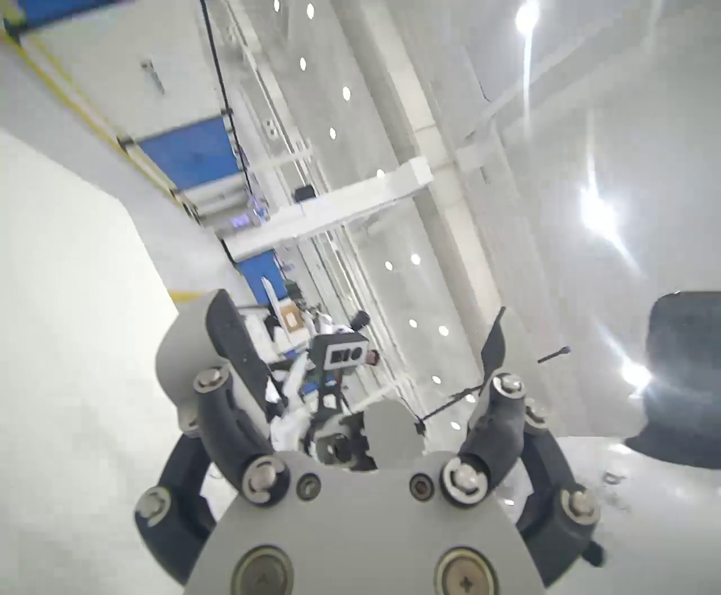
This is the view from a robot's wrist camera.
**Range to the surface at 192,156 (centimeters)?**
306.8 cm

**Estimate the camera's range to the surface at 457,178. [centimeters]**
483.0 cm

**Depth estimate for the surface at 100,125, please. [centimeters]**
206.1 cm

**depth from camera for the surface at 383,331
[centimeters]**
689.4 cm

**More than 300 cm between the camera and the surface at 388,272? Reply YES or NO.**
YES

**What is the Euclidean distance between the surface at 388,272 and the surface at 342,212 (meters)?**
2.379 m

